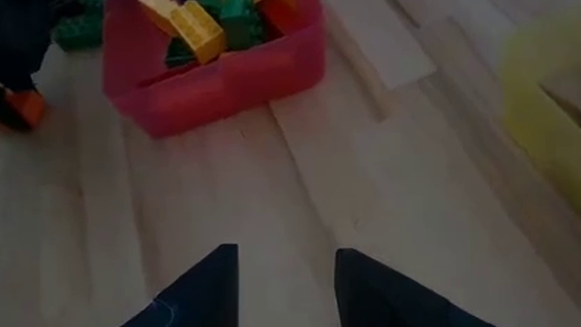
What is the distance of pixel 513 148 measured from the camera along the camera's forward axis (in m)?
0.326

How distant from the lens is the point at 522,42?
1.012 ft

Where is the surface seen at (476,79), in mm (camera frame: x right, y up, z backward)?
(142, 64, -364)

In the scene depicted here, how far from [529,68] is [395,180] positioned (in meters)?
0.116

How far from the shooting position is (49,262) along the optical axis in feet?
1.167

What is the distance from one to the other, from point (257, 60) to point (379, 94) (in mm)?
103

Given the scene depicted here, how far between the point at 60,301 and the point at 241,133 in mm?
199

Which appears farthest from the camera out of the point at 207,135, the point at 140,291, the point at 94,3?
the point at 94,3

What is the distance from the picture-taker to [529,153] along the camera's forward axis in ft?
1.045

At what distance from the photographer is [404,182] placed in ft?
1.079

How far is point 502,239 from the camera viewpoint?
0.294 m

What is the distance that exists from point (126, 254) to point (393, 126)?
23.1 cm

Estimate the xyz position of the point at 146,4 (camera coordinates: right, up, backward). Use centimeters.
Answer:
(-14.9, 16.4, -46.1)

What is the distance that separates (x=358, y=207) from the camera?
0.326 m

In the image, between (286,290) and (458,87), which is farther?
(458,87)

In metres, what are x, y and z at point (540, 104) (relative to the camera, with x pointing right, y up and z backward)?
(0.144, 0.034, -0.276)

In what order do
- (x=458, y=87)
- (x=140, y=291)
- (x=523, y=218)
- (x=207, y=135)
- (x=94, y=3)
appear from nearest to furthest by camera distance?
(x=523, y=218), (x=140, y=291), (x=458, y=87), (x=207, y=135), (x=94, y=3)

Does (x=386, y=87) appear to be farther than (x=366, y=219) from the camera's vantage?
Yes

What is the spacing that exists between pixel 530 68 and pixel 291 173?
180 mm

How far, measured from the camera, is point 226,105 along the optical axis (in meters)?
0.385

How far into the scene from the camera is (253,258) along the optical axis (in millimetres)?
321

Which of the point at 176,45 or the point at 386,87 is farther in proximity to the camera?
the point at 176,45
